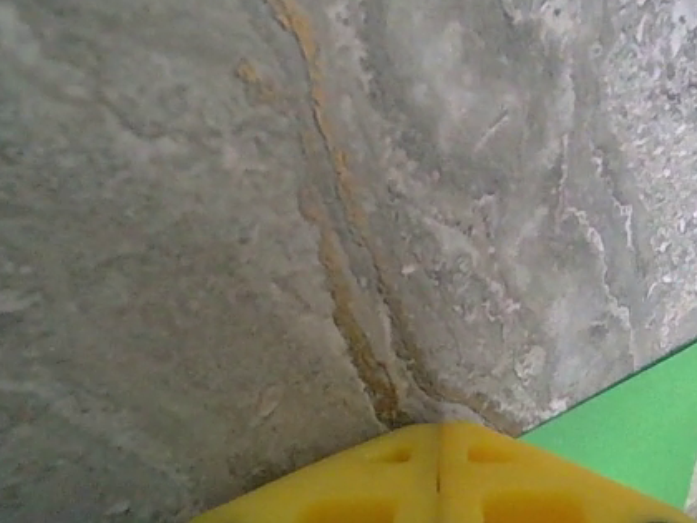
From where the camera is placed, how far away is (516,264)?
0.299ft

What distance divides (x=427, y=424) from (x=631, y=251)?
48 mm

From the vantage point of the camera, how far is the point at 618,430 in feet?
0.421

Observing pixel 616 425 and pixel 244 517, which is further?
pixel 616 425

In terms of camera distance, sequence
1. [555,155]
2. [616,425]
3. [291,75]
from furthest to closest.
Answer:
[616,425]
[555,155]
[291,75]

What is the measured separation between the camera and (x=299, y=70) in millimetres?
62

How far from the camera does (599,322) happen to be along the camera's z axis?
109mm

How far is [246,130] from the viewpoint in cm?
6.2

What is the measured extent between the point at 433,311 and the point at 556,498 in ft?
0.088

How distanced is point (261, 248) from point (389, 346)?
0.078ft

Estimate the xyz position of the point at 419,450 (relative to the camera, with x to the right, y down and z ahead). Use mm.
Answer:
(9, 23, 82)

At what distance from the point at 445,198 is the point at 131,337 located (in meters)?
0.038

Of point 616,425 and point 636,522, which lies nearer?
point 636,522

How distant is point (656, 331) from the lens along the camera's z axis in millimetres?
122

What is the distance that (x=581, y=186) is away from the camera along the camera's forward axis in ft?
0.305

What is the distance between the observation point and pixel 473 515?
67 mm

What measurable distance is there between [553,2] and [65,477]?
74 mm

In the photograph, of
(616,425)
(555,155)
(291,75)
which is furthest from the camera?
(616,425)

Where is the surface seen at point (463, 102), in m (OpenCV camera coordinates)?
(0.013, -0.019, 0.074)

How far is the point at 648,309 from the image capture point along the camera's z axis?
11.7 centimetres

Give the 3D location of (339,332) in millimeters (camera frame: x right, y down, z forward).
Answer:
(-1, 8, 78)

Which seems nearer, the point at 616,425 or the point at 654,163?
the point at 654,163
